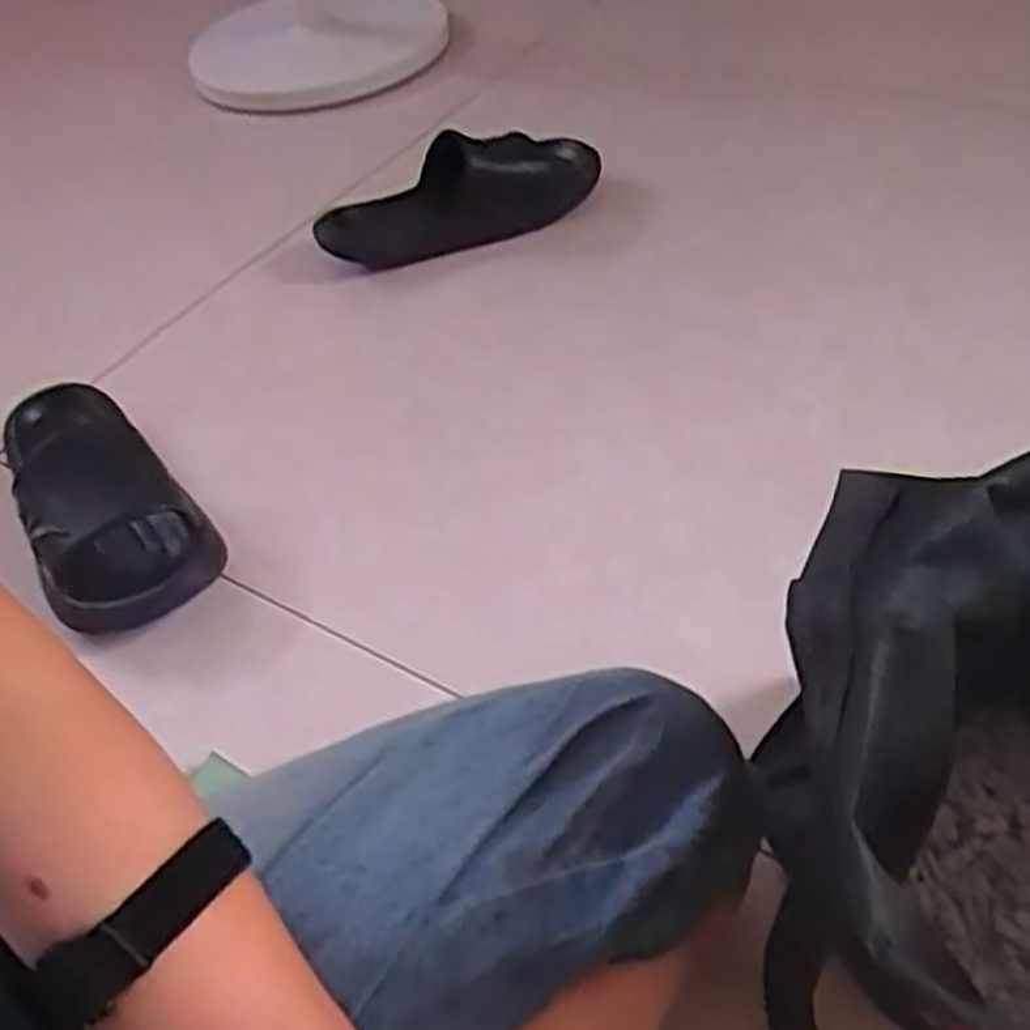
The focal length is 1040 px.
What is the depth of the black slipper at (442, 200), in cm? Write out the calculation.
Edges: (313, 228), (599, 155)
Physical span parallel to the image plane ~ 27.2 cm
Apparent span = sqrt((599 - 313)**2 + (228 - 155)**2) = 295 px
Distance = focal length * physical span / apparent span = 1040 * 27.2 / 295 = 95.9 cm
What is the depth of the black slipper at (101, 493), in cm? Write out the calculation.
Edges: (20, 401), (163, 616)
Physical span parallel to the image plane ~ 18.1 cm
Apparent span = sqrt((163 - 20)**2 + (616 - 401)**2) = 258 px
Distance = focal length * physical span / apparent span = 1040 * 18.1 / 258 = 73.0 cm
